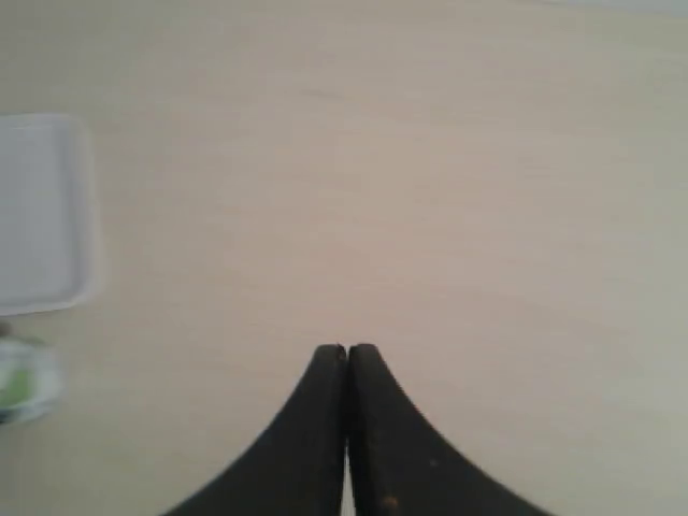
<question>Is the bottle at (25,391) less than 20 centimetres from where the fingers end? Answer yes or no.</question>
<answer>no</answer>
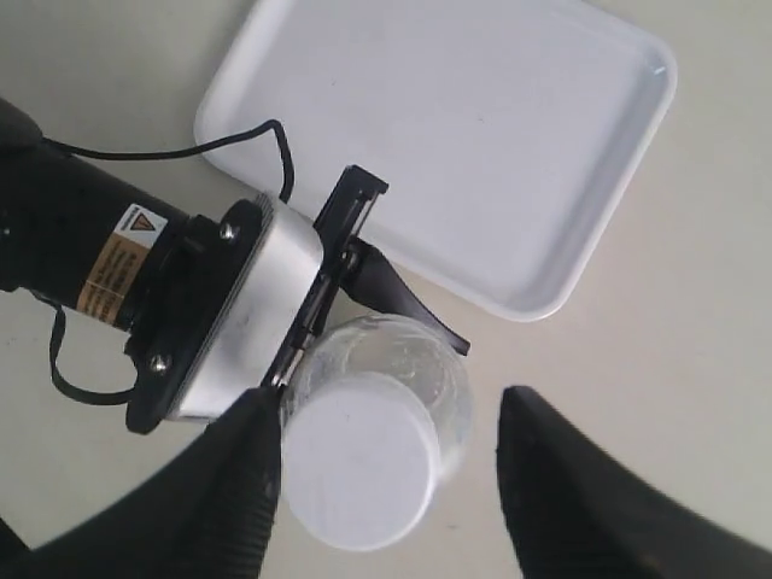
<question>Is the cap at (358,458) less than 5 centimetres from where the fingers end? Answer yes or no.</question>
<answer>yes</answer>
